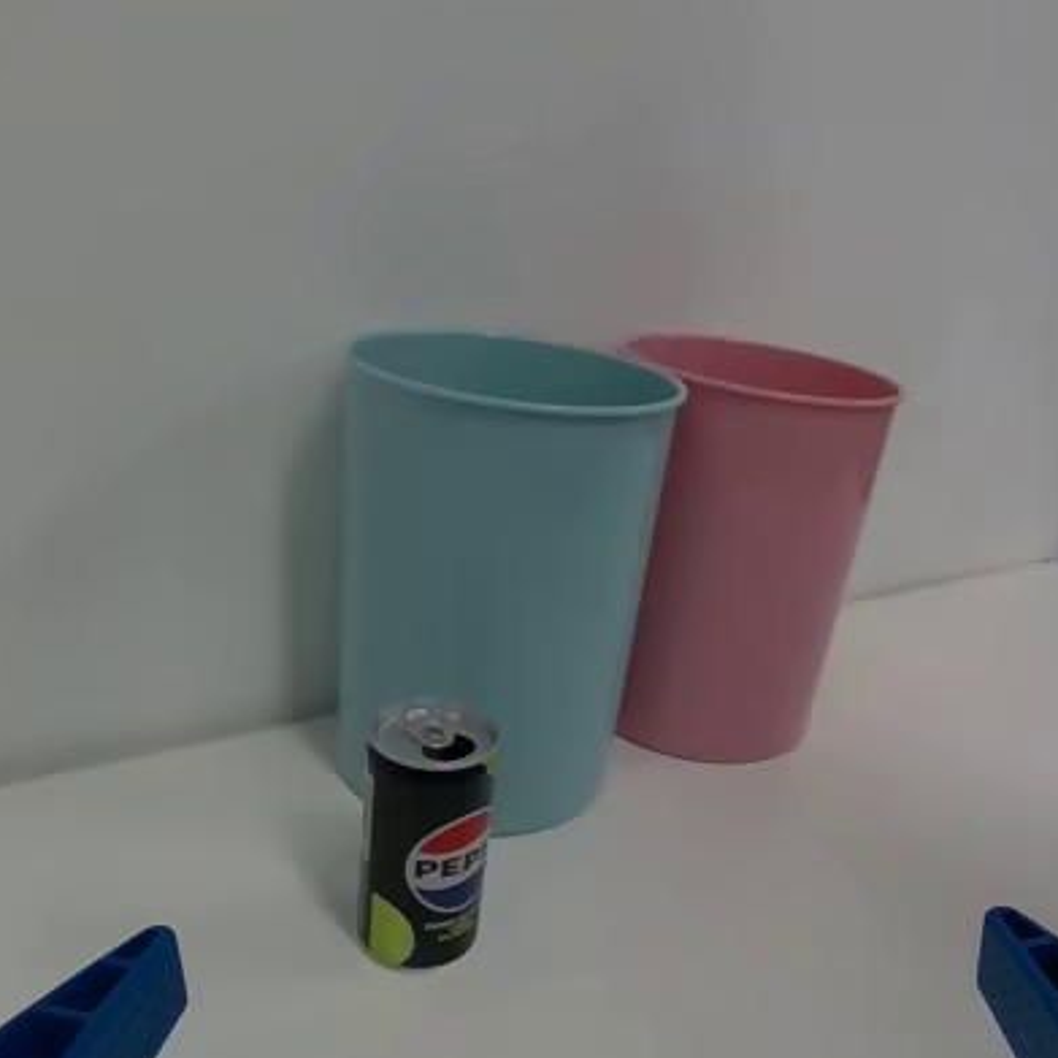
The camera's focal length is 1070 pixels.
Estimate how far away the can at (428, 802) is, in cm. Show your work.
Physical size ≈ 11.0 cm
Edge pixels: (417, 966), (435, 701)
Apparent size = sqrt((435 - 417)^2 + (966 - 701)^2) = 266 px
Distance from the camera = focal length * physical size / apparent size = 1070 * 11.0 / 266 = 44.2 cm
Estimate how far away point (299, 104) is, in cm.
48.0
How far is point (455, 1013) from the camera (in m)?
0.419
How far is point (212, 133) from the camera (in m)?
0.464
